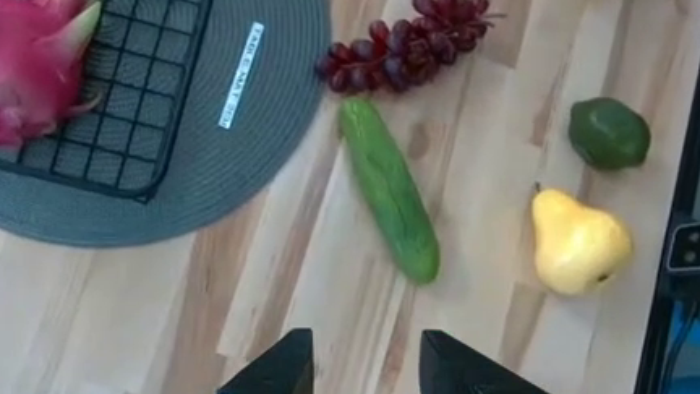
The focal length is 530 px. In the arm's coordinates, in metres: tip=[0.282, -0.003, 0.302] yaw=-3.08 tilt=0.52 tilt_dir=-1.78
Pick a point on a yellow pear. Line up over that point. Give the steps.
Yellow pear: pixel (585, 245)
Spot straight below the gripper: (284, 346)
Offset right in the image ≈ 0.224 m
Offset up in the image ≈ 0.074 m
Image right, in the arm's axes = (cos(yaw), sin(yaw)) = (cos(-3.08), sin(-3.08)) = (-0.998, -0.062)
Image up, in the arm's axes = (-sin(yaw), cos(yaw)) = (0.062, -0.998)
Move = offset right × image right + offset up × image up = 0.224 × (-0.998, -0.062) + 0.074 × (0.062, -0.998) = (-0.219, -0.088) m
Target = tip + move = (0.282, -0.003) + (-0.219, -0.088) = (0.063, -0.091) m
Length of the move = √((-0.219)² + (-0.088)²) = 0.236 m
Lined up before the move (within 0.02 m)? 0.236 ≥ 0.02, so no
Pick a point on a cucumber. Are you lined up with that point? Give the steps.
Cucumber: pixel (391, 193)
Spot straight below the gripper: (284, 346)
Offset right in the image ≈ 0.080 m
Offset up in the image ≈ 0.117 m
Image right, in the arm's axes = (cos(yaw), sin(yaw)) = (cos(-3.08), sin(-3.08)) = (-0.998, -0.062)
Image up, in the arm's axes = (-sin(yaw), cos(yaw)) = (0.062, -0.998)
Move = offset right × image right + offset up × image up = 0.080 × (-0.998, -0.062) + 0.117 × (0.062, -0.998) = (-0.073, -0.122) m
Target = tip + move = (0.282, -0.003) + (-0.073, -0.122) = (0.209, -0.125) m
Length of the move = √((-0.073)² + (-0.122)²) = 0.142 m
Lined up (within 0.02 m)? 0.142 ≥ 0.02, so no
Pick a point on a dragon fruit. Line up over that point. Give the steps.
Dragon fruit: pixel (2, 59)
Spot straight below the gripper: (284, 346)
Offset right in the image ≈ -0.183 m
Offset up in the image ≈ 0.179 m
Image right, in the arm's axes = (cos(yaw), sin(yaw)) = (cos(-3.08), sin(-3.08)) = (-0.998, -0.062)
Image up, in the arm's axes = (-sin(yaw), cos(yaw)) = (0.062, -0.998)
Move = offset right × image right + offset up × image up = -0.183 × (-0.998, -0.062) + 0.179 × (0.062, -0.998) = (0.194, -0.167) m
Target = tip + move = (0.282, -0.003) + (0.194, -0.167) = (0.476, -0.170) m
Length of the move = √(0.194² + (-0.167)²) = 0.256 m
Lined up before the move (within 0.02 m)? 0.256 ≥ 0.02, so no
